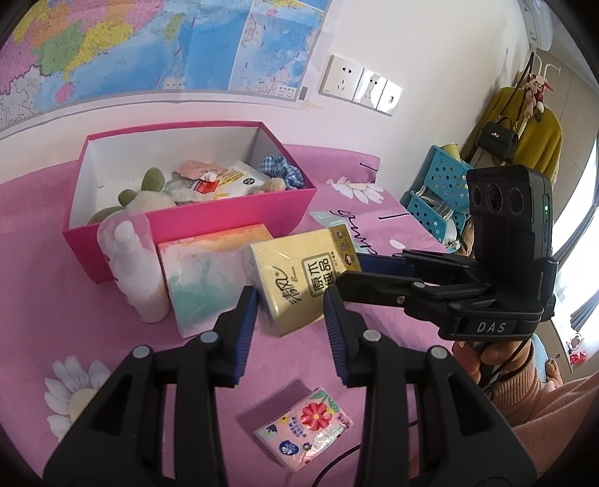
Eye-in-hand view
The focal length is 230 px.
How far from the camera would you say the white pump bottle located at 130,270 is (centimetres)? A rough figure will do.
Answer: 14 centimetres
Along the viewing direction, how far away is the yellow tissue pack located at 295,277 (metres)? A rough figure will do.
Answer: 0.12 metres
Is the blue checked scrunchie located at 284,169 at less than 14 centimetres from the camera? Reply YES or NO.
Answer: NO
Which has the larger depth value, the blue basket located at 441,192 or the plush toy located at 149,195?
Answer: The blue basket
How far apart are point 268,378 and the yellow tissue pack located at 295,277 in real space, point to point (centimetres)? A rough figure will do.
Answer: 14 centimetres
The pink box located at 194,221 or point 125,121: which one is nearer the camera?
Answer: The pink box located at 194,221
